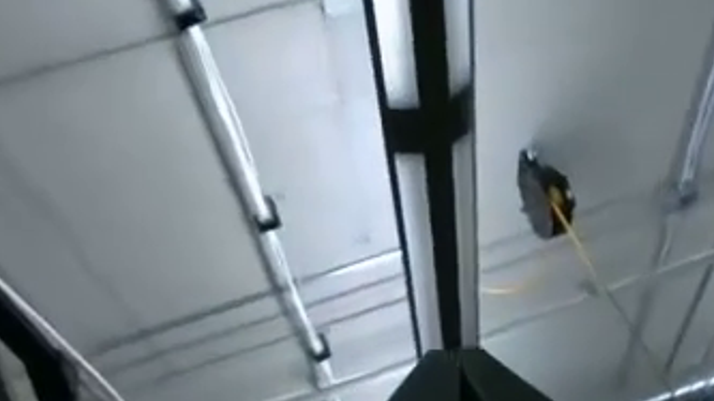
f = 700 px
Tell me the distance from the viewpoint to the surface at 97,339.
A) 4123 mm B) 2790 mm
B
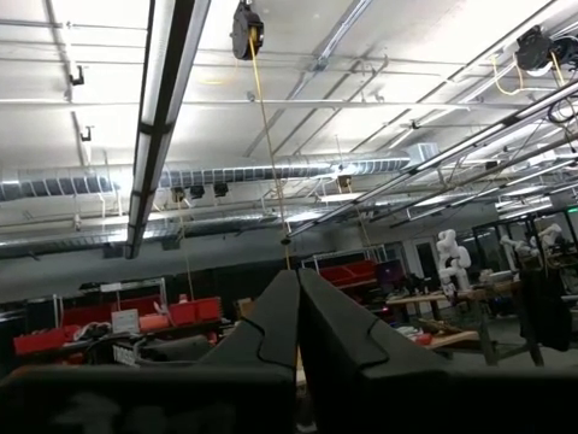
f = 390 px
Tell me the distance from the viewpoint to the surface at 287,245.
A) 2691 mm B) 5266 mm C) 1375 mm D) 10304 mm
B
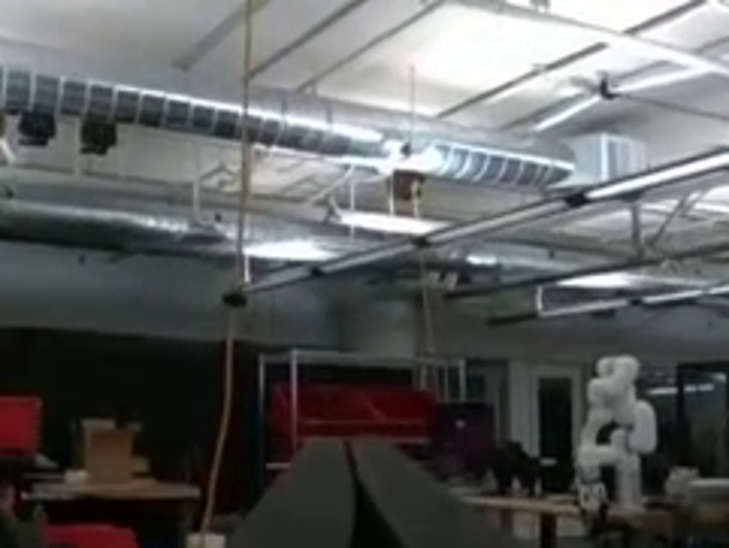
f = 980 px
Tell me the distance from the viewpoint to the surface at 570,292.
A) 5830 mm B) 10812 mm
A
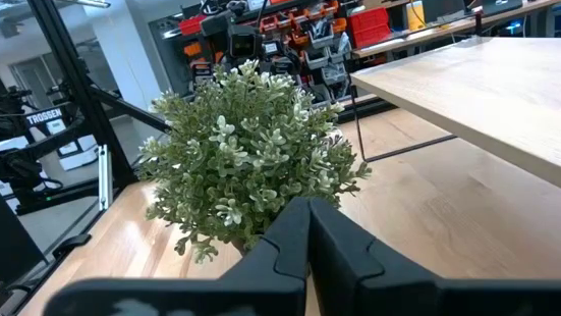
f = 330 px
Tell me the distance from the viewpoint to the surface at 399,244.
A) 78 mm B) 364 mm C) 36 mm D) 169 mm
B
